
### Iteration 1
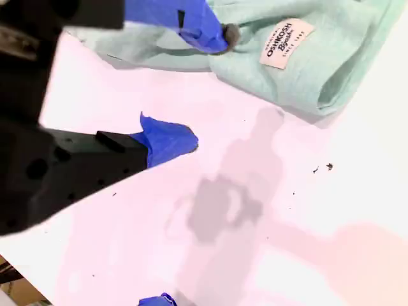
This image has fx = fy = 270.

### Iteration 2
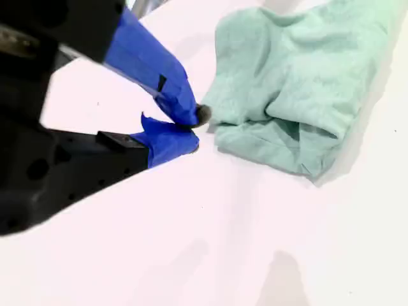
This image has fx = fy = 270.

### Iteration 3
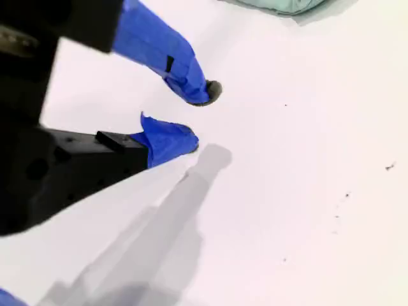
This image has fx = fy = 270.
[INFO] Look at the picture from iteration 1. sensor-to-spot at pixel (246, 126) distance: 18.4cm
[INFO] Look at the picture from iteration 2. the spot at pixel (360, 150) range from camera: 18.5cm
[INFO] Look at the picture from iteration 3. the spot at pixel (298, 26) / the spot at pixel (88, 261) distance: 22.2cm
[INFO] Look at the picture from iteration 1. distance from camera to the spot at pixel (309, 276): 15.8cm
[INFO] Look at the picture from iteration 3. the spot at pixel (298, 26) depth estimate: 21.1cm
